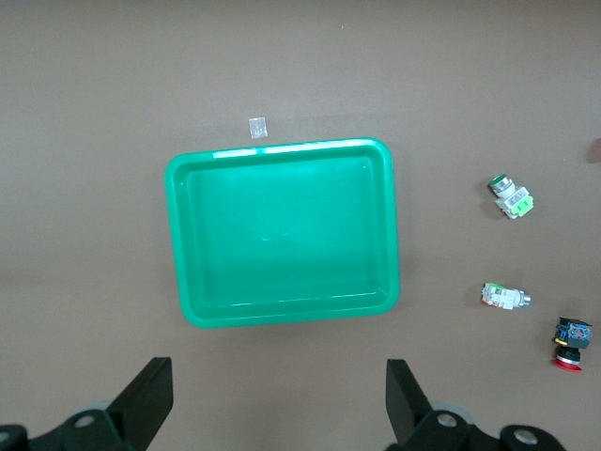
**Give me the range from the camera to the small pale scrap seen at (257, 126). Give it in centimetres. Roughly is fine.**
It's about 55 cm away.

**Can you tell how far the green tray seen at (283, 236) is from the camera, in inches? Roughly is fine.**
It's 23 in away.

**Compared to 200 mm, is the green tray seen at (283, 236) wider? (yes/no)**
yes

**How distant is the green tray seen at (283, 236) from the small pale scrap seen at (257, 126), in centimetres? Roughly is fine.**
About 17 cm, straight-line.

